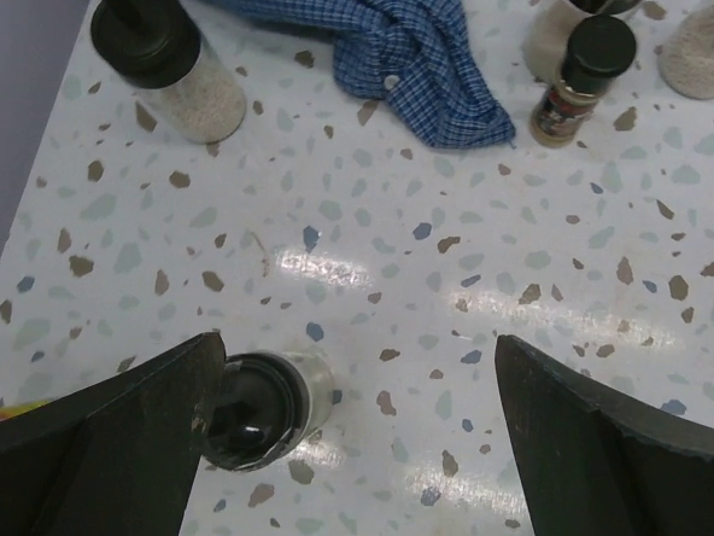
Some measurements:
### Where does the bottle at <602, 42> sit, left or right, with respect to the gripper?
right

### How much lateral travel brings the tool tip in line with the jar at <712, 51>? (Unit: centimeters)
right: 24.3 cm

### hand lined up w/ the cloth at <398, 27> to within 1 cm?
no

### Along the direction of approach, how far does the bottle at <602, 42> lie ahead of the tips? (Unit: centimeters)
20.2 cm

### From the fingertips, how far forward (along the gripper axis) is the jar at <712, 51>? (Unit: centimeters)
25.3 cm

